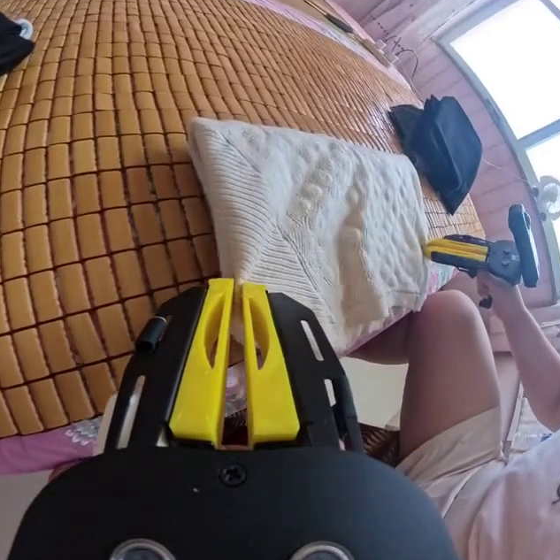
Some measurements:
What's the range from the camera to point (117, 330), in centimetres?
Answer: Somewhere near 15.9 cm.
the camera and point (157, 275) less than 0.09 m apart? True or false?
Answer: false
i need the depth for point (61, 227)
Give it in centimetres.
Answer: About 14.7 cm.
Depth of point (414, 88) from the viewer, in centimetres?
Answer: It's 108.7 cm away.
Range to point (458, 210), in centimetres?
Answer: Roughly 80.0 cm.
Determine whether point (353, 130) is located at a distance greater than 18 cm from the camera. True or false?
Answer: true
